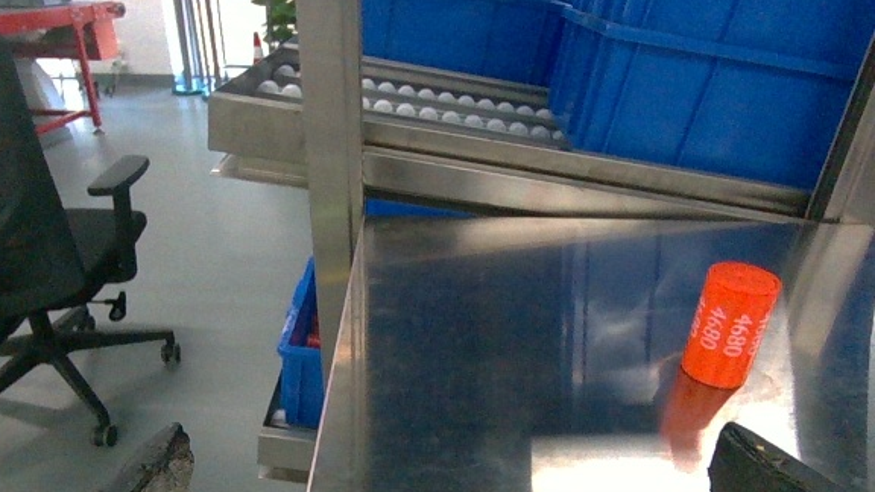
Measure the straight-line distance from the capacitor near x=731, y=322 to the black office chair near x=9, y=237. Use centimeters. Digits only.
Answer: 139.3
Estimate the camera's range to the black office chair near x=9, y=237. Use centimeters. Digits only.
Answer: 130.5
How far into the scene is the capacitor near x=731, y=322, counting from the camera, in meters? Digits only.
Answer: 0.431
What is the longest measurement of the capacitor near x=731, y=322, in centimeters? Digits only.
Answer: 9.5
